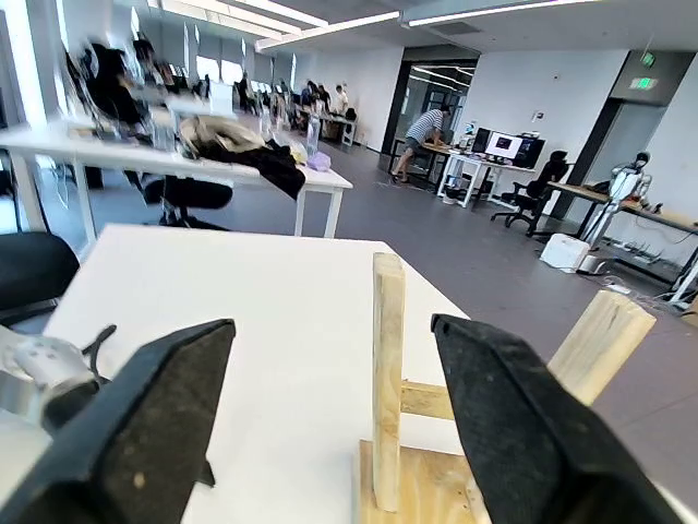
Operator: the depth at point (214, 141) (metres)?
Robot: Roughly 1.207 metres.
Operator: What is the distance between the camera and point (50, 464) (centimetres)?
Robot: Roughly 5.3 centimetres.
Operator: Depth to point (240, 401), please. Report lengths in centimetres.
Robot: Roughly 35.8 centimetres.
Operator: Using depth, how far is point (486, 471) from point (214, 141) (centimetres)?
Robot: Roughly 137.1 centimetres.
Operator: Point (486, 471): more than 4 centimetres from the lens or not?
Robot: Yes.
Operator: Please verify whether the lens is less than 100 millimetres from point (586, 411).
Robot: Yes.
